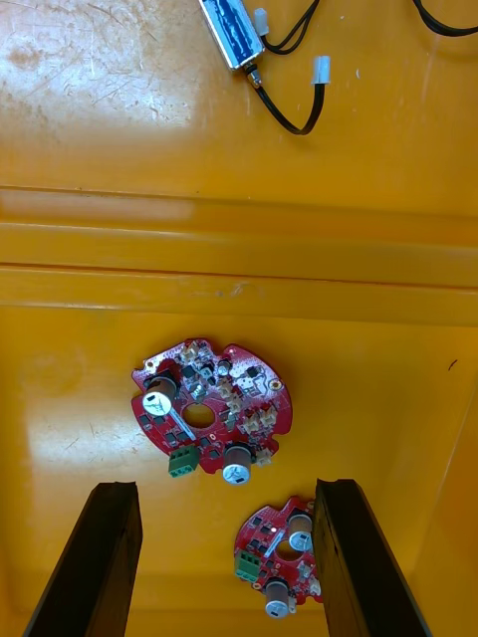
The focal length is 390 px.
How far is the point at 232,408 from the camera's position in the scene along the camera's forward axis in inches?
8.48

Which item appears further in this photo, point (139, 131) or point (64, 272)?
point (139, 131)

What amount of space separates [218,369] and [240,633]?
23.2 cm

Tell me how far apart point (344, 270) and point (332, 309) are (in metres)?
0.015

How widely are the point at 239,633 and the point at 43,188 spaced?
1.110 feet

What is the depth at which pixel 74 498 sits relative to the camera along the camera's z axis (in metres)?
0.255

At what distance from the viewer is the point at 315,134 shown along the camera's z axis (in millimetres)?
184

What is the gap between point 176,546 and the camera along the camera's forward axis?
27.3 centimetres

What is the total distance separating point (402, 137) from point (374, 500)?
22.7cm

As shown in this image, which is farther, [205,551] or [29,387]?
[205,551]

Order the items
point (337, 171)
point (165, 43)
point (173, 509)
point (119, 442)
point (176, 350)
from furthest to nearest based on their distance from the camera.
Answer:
point (173, 509)
point (119, 442)
point (176, 350)
point (337, 171)
point (165, 43)

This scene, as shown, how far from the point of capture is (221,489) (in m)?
0.255

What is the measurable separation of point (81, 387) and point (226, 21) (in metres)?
0.195

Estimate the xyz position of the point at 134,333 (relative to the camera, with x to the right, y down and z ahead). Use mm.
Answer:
(-52, 14, 214)

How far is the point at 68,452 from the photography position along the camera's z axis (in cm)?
24.2

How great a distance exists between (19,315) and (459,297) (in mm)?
209

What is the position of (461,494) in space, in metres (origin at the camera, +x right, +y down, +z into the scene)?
(0.147, 0.118, 0.245)

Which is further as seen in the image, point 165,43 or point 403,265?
point 165,43

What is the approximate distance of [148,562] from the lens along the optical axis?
0.279m

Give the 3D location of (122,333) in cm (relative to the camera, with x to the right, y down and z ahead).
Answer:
(-5.8, 1.4, 21.4)

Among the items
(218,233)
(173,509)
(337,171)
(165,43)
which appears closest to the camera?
(218,233)

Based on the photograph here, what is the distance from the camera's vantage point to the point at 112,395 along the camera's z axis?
228 millimetres

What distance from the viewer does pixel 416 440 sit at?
0.814ft
